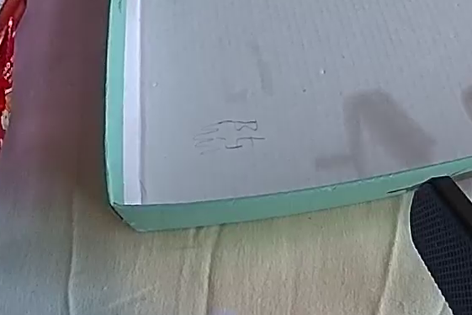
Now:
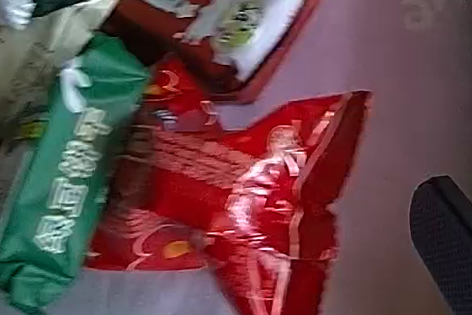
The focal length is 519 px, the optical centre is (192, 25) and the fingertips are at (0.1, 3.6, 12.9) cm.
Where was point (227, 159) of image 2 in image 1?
out of view
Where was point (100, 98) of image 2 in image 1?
out of view
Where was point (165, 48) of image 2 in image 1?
out of view
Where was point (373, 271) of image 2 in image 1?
[66, 139]
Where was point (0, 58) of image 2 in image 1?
out of view
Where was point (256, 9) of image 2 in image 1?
out of view
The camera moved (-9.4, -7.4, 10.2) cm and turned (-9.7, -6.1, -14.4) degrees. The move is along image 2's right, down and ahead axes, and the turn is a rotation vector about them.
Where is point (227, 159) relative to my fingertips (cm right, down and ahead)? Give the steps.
Match in image 1: out of view, so can't triangulate
Depth ≈ 11.4 cm
Right of the camera = (x - centre x) · depth / focal length = (227 - 192) · 11.4 / 519 = 0.8 cm
Down from the camera = (y - centre y) · depth / focal length = (159 - 25) · 11.4 / 519 = 2.9 cm
From the fingertips = (right, down, depth) - fingertips = (0.8, 2.9, 11.4) - (0.1, 3.6, 12.9) = (0.7, -0.7, -1.5) cm
Would closing now pinch that exact spot? yes
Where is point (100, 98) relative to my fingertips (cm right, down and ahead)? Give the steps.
Match in image 1: out of view, so can't triangulate
Depth ≈ 13.5 cm
Right of the camera = (x - centre x) · depth / focal length = (100 - 192) · 13.5 / 519 = -2.4 cm
Down from the camera = (y - centre y) · depth / focal length = (98 - 25) · 13.5 / 519 = 1.9 cm
From the fingertips = (right, down, depth) - fingertips = (-2.4, 1.9, 13.5) - (0.1, 3.6, 12.9) = (-2.5, -1.7, 0.6) cm
Would closing now pinch that exact spot? maybe
